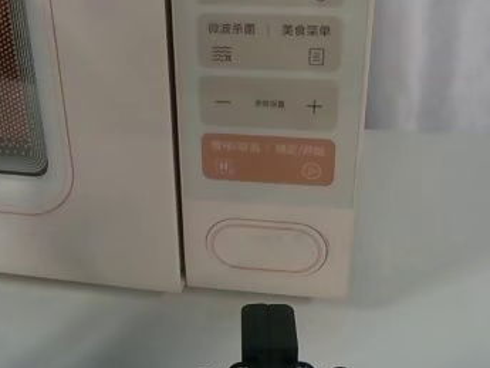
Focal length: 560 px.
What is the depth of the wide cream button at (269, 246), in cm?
26.6
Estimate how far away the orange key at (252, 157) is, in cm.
24.6
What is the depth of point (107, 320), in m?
0.279
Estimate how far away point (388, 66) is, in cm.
54.3
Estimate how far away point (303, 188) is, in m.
0.250
